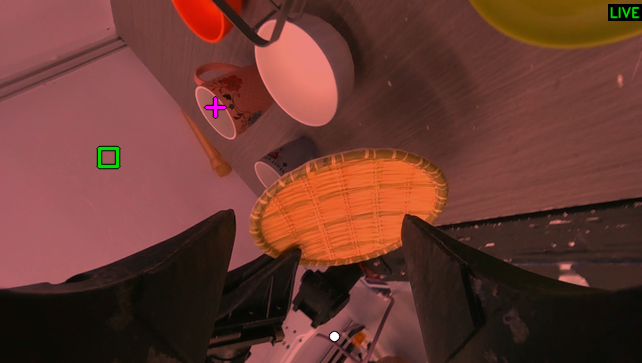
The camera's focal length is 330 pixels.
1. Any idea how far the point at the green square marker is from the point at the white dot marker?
74.7 cm
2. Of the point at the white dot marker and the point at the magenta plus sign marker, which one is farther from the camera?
The point at the white dot marker
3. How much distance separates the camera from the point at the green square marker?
80.0 cm
